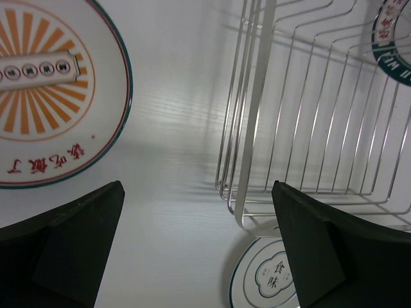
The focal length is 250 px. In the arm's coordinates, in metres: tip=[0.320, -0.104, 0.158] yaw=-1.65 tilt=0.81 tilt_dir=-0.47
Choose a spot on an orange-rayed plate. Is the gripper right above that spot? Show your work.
Orange-rayed plate: at (51, 96)
Going straight down, the gripper lands at: (151, 154)
Error right in the picture ≈ -0.095 m
Error up in the picture ≈ 0.062 m
Picture right, in the arm's axes = (cos(yaw), sin(yaw)) = (cos(-1.65), sin(-1.65)) = (-0.079, -0.997)
Picture up, in the arm's axes = (-sin(yaw), cos(yaw)) = (0.997, -0.079)
Move = error right × picture right + error up × picture up = -0.095 × (-0.079, -0.997) + 0.062 × (0.997, -0.079) = (0.069, 0.090) m
Target = tip + move = (0.320, -0.104) + (0.069, 0.090) = (0.389, -0.014) m
Distance to move = √(0.069² + 0.090²) = 0.113 m
Lined up (within 0.02 m)? 0.113 ≥ 0.02, so no
